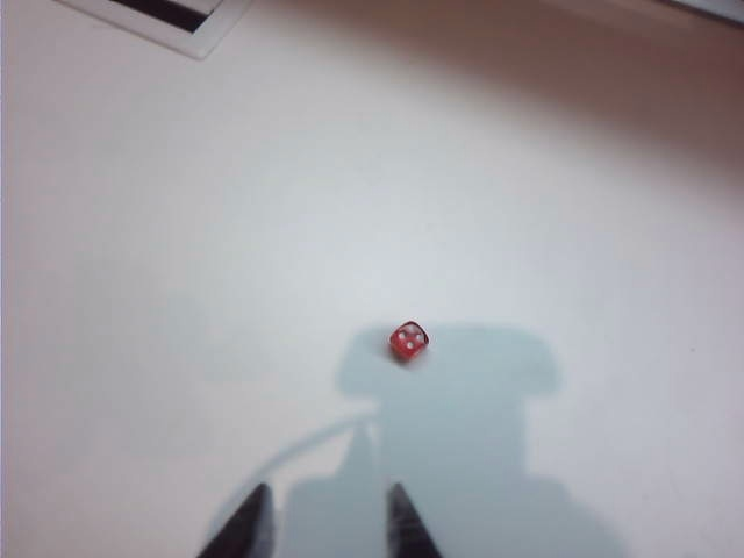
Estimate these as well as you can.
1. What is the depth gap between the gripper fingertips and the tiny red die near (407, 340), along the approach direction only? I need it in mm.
103
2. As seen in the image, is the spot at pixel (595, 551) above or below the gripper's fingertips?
below
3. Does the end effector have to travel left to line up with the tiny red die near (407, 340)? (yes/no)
no
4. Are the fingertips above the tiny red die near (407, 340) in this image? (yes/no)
no
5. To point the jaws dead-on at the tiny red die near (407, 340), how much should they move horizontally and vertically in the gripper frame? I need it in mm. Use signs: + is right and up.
[18, -49]
